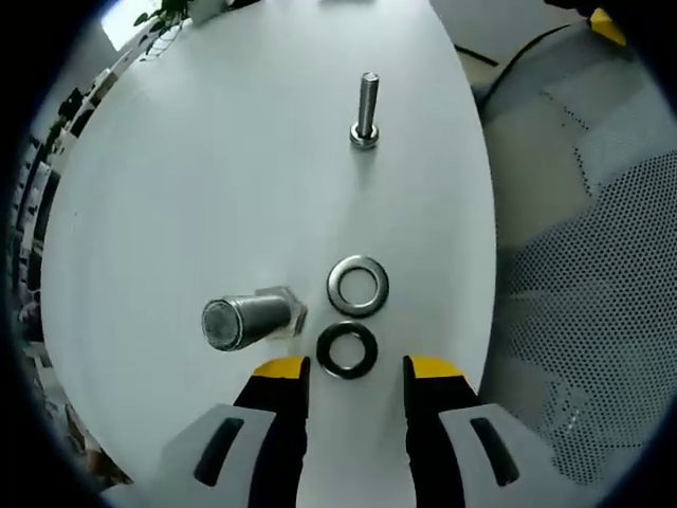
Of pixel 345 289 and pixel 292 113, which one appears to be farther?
pixel 292 113

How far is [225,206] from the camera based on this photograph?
14.2 cm

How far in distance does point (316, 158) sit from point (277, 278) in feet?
0.29

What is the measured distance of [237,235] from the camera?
13.8 centimetres

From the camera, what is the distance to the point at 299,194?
0.470ft

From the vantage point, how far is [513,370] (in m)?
0.12

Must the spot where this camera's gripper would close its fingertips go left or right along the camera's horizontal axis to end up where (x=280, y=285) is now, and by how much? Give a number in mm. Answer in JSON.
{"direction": "left", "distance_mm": 42}

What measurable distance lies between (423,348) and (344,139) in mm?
156

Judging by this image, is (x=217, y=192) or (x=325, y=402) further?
(x=217, y=192)

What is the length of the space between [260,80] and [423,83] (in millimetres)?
168

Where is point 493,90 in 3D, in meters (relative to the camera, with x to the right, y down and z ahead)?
(0.153, -0.182, 0.154)

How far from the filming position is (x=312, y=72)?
16.7cm

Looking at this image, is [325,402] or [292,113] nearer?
[325,402]

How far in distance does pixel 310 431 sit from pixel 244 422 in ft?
0.32

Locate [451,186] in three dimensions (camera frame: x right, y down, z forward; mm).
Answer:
(72, -52, 146)

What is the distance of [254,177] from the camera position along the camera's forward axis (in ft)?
0.48

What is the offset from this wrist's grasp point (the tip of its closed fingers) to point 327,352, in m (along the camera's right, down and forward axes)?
(-0.012, 0.006, 0.001)

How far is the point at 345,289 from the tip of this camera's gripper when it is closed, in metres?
0.03

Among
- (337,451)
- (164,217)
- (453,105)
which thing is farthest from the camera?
(453,105)

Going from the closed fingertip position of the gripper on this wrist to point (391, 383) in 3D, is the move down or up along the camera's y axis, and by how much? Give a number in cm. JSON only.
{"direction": "down", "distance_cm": 2.8}

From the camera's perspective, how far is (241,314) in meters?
0.07

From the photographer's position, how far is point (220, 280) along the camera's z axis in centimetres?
13.4

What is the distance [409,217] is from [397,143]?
2.39 inches

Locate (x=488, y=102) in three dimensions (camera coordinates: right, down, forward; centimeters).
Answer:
(14.8, -17.1, 16.6)

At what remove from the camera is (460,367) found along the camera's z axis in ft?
0.41

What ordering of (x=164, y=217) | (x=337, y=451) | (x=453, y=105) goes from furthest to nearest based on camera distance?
(x=453, y=105)
(x=164, y=217)
(x=337, y=451)

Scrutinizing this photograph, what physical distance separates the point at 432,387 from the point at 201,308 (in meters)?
0.15
